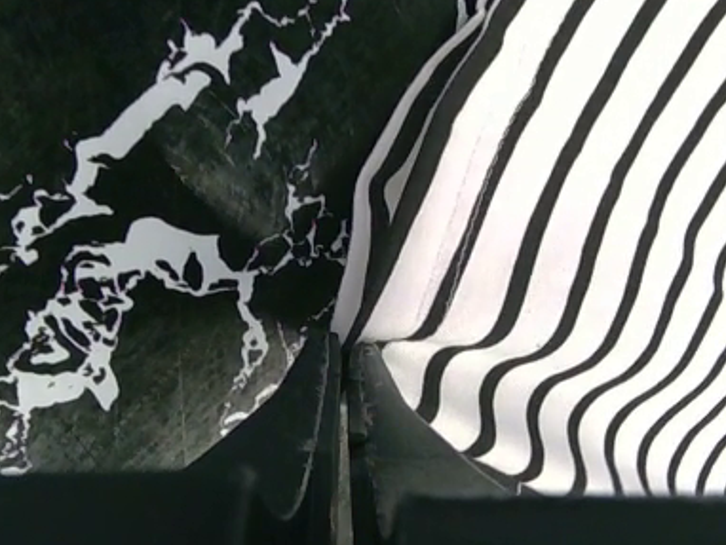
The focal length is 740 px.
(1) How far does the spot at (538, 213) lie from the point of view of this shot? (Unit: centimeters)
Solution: 19.1 centimeters
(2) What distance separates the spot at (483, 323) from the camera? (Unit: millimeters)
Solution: 197 millimeters
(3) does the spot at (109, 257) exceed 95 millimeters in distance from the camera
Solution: Yes
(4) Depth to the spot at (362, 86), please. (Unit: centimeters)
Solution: 15.8 centimeters
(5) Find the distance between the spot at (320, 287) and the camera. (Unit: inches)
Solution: 6.6 inches
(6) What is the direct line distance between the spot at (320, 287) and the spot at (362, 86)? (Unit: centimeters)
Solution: 4.5 centimeters
